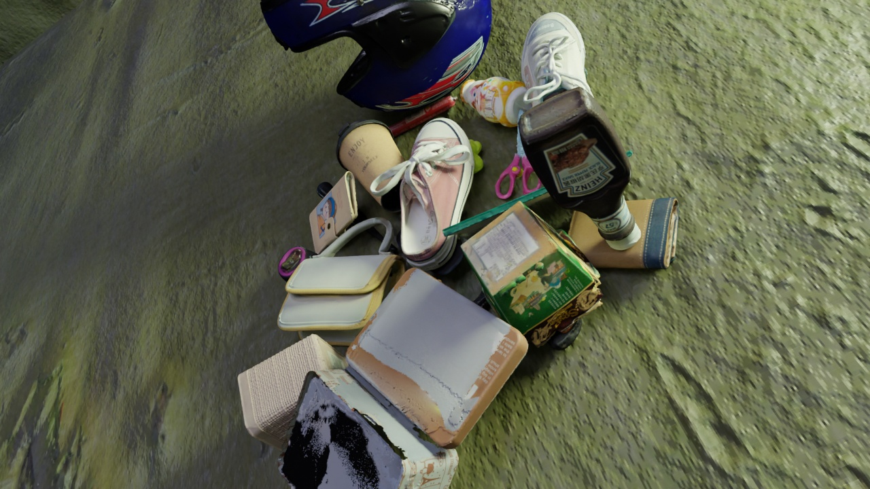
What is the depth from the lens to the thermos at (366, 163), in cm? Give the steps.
Edges: (337, 142), (400, 205)
Physical size across the view ≈ 13.1 cm
Size in the image = sqrt((400 - 337)^2 + (205 - 142)^2) = 89 px
Focal length ≈ 620 px
Distance = focal length * physical size / size in the image = 620 * 13.1 / 89 = 91.3 cm
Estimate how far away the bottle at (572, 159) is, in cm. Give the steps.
Edges: (546, 99), (630, 247)
Physical size across the view ≈ 16.3 cm
Size in the image = sqrt((630 - 546)^2 + (247 - 99)^2) = 170 px
Distance = focal length * physical size / size in the image = 620 * 16.3 / 170 = 59.4 cm
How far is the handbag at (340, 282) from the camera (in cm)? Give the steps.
Edges: (386, 218), (300, 338)
Physical size across the view ≈ 19.6 cm
Size in the image = sqrt((386 - 300)^2 + (338 - 218)^2) = 148 px
Distance = focal length * physical size / size in the image = 620 * 19.6 / 148 = 82.1 cm
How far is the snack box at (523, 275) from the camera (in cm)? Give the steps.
Edges: (480, 230), (573, 342)
Physical size across the view ≈ 15.1 cm
Size in the image = sqrt((573 - 480)^2 + (342 - 230)^2) = 146 px
Distance = focal length * physical size / size in the image = 620 * 15.1 / 146 = 64.1 cm
